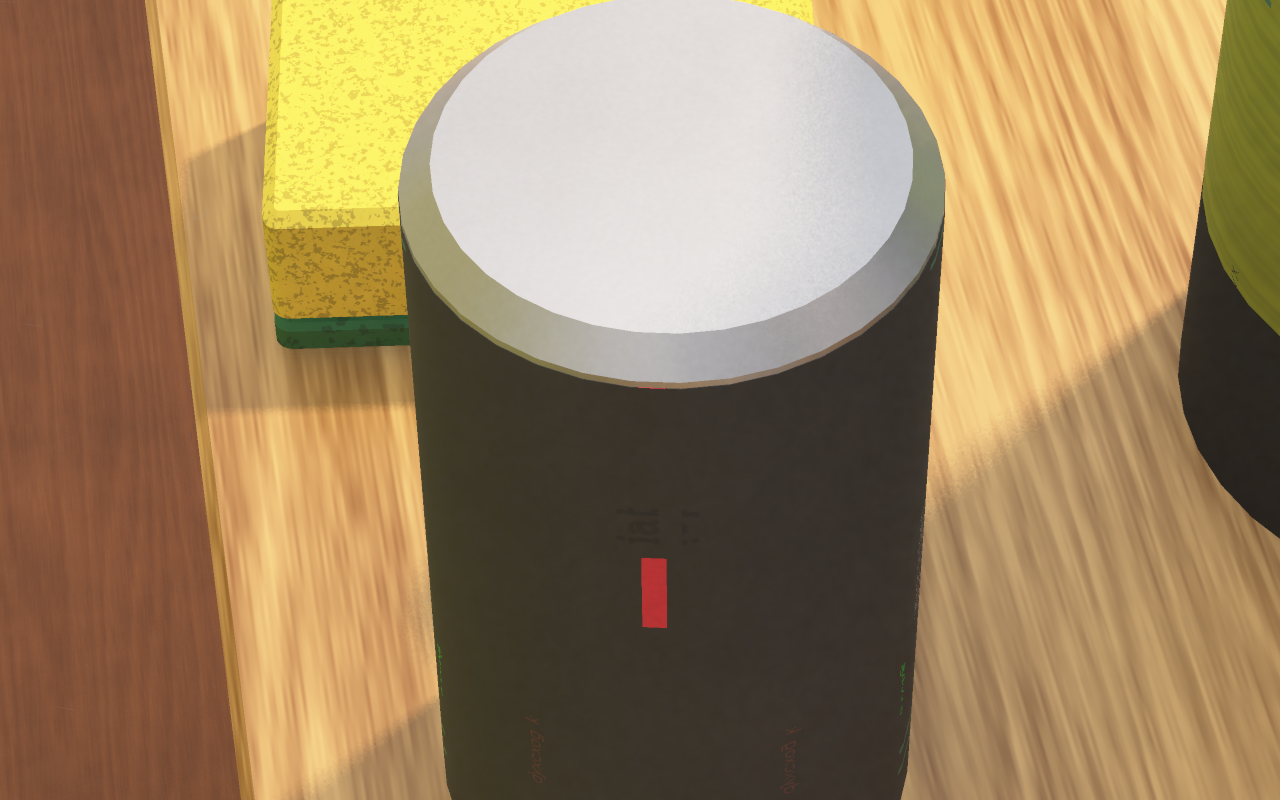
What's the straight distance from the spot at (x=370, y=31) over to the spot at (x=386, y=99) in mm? 16 mm.
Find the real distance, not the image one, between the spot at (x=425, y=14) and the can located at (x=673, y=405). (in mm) 185 mm.
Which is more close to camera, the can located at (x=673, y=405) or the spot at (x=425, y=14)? The can located at (x=673, y=405).
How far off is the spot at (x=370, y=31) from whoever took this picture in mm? 610 mm.
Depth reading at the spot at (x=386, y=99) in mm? 600 mm.
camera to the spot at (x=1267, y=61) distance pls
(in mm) 524 mm.
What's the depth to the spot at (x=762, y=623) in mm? 475 mm.
